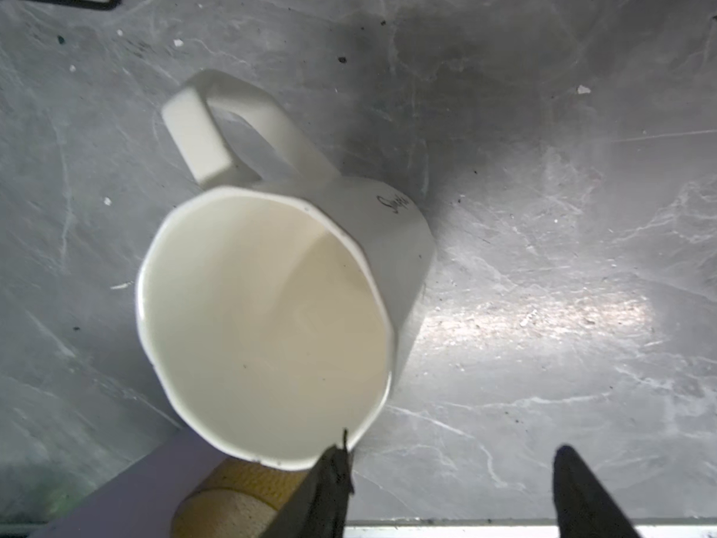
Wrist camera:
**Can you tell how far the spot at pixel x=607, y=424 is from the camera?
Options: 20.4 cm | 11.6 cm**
20.4 cm

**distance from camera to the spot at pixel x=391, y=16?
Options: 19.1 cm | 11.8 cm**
19.1 cm

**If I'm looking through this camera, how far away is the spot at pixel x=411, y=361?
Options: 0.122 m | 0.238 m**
0.238 m

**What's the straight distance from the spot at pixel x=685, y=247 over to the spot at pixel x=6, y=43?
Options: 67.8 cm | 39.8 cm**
39.8 cm

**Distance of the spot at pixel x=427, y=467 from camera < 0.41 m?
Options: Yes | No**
Yes

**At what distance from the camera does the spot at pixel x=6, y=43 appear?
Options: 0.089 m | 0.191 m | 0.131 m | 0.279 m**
0.279 m

